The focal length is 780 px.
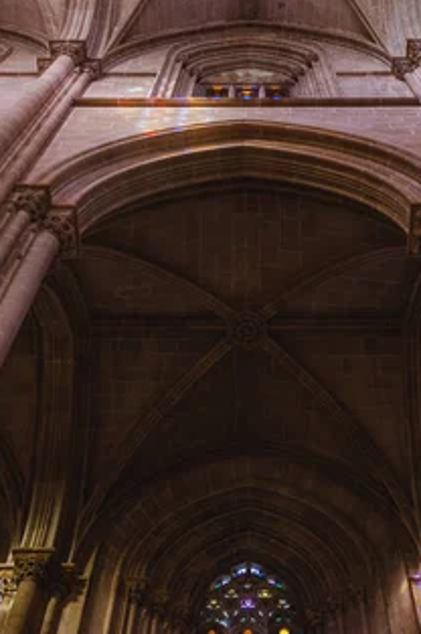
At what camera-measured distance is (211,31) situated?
1346cm

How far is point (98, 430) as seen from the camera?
1074 cm

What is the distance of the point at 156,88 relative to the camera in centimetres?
1074

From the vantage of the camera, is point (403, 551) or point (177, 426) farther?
point (177, 426)

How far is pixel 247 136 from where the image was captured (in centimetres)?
874

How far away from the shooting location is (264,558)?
10.4 meters

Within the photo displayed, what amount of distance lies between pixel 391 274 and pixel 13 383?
5.28m

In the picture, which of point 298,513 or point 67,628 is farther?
point 298,513

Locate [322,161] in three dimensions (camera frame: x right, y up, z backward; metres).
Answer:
(1.19, 1.63, -8.32)

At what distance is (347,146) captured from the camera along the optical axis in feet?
27.5

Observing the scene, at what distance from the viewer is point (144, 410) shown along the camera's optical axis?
1080cm

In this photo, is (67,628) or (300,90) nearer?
(67,628)

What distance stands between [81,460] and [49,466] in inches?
17.1

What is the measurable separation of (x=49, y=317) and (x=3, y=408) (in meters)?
1.47

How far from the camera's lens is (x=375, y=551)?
31.5ft

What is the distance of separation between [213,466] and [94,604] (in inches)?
106

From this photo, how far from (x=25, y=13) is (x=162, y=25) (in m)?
2.28

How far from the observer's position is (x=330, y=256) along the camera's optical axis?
999 centimetres

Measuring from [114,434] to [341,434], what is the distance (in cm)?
312

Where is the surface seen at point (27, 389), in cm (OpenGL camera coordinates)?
(-247, -100, -1070)

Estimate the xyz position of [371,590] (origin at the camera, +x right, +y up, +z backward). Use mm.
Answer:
(1959, -3331, -9203)
